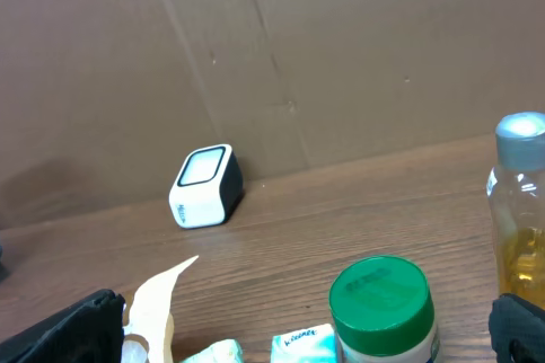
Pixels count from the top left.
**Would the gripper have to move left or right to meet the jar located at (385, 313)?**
Right.

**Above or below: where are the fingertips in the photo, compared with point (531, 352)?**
Above.

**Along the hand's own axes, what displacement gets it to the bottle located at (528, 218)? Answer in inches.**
Right 4.9 inches / down 1.6 inches / forward 4.5 inches.

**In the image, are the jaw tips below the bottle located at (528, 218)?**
Yes.

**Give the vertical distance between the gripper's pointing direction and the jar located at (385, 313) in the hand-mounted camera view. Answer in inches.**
Down 3.7 inches.

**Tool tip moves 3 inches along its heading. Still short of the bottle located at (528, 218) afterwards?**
Yes.

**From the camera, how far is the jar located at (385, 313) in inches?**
8.6 inches.

